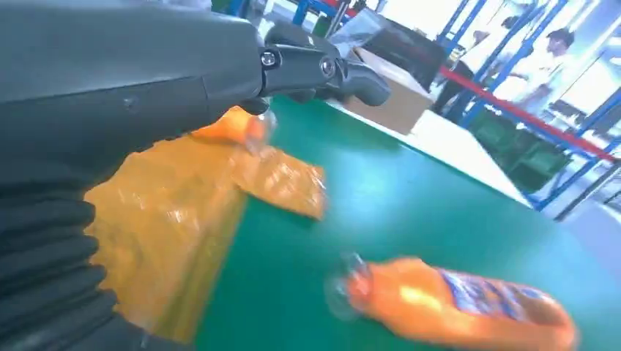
Range to point 302,231 in cm? No need to be exact. Say it as you would aloud.
=> Thirty-eight centimetres.
Camera-to-loose bottle near 469,303 range in cm? No need to be exact. Say it as you would aloud.
=> Thirty centimetres.
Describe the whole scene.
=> A black mechanical hand extends over a green table, with an orange bottle-like object lying at the lower right and shiny orange packaging on the left. A cardboard box sits near the table's far edge. Behind it are blue and red metal frames and people in light tops in a bright room.
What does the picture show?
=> A black robotic hand reaches over a green tabletop holding orange items, including a bottle-like object.
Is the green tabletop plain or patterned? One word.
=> Plain
What's the camera depth reading for point 173,157 in cm? No need to be exact. Say it as you would aloud.
=> Thirty-eight centimetres.
